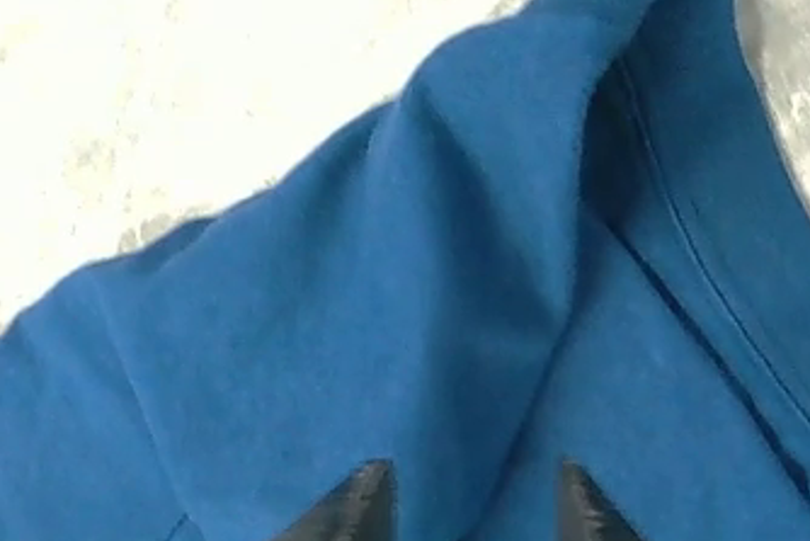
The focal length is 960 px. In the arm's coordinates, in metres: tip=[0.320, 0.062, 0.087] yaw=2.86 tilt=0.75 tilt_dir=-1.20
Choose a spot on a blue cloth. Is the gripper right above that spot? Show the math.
Blue cloth: pixel (551, 258)
Spot straight below the gripper: (642, 370)
Offset right in the image: about -0.013 m
Offset up in the image: about 0.026 m
Image right, in the arm's axes = (cos(yaw), sin(yaw)) = (cos(2.86), sin(2.86)) = (-0.961, 0.278)
Image up, in the arm's axes = (-sin(yaw), cos(yaw)) = (-0.278, -0.961)
Move = offset right * image right + offset up * image up = -0.013 * (-0.961, 0.278) + 0.026 * (-0.278, -0.961) = (0.005, -0.029) m
Goal = tip + move = (0.320, 0.062) + (0.005, -0.029) = (0.325, 0.033) m
Distance to move = sqrt(0.005^2 + (-0.029)^2) = 0.029 m
Lined up (within 0.02 m)? 0.029 >= 0.02, so no
